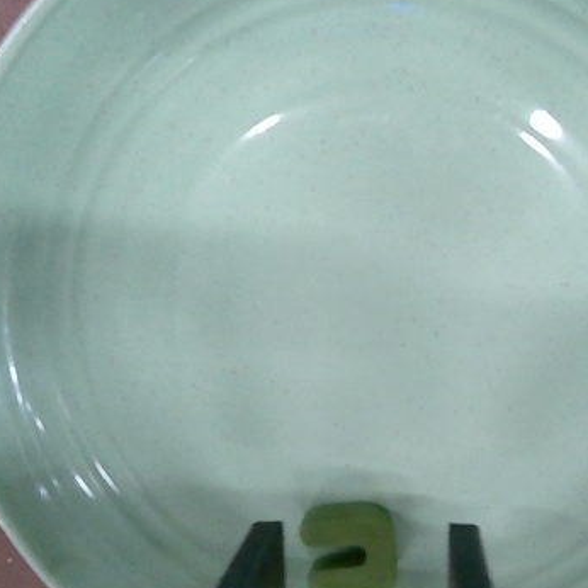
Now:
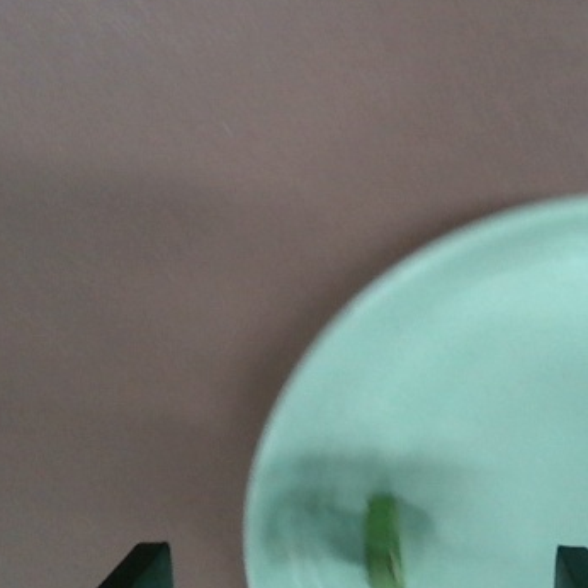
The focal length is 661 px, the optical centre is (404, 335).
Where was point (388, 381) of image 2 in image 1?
[115, 189]
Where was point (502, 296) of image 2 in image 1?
[229, 62]
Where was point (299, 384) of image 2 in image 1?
out of view
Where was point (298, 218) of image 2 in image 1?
out of view
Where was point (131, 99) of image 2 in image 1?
out of view
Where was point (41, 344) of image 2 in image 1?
out of view
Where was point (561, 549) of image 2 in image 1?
on the gripper
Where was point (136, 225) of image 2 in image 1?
out of view
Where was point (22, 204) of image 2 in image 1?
out of view
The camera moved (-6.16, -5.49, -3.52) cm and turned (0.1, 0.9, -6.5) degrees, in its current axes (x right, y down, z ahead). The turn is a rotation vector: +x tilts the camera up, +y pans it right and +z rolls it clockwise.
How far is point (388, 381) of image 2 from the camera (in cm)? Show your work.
Match in image 1: (115, 189)
Lens distortion: small
With the camera's turn undone = (115, 189) rotated by (-0.1, -0.9, 6.5) degrees = (121, 157)
Disparity in x = 121 − 388 = -267 px
Pixels from centre = 121 − 404 = -283 px
Depth = (focal length × move right − pixels from centre × move ahead) ÷ disparity = (661 × (-6.16) − (-283) × (-3.52)) ÷ (-267) = (-4071.76 − 996.16) ÷ (-267) = -5067.92 ÷ (-267) = 19.0 cm
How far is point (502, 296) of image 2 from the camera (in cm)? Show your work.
Match in image 1: (229, 62)
Lens distortion: small
With the camera's turn undone = (229, 62) rotated by (-0.1, -0.9, 6.5) degrees = (250, 44)
Disparity in x = 250 − 502 = -252 px
Pixels from centre = 250 − 404 = -154 px
Depth = (focal length × move right − pixels from centre × move ahead) ÷ disparity = (661 × (-6.16) − (-154) × (-3.52)) ÷ (-252) = (-4071.76 − 542.08) ÷ (-252) = -4613.84 ÷ (-252) = 18.3 cm
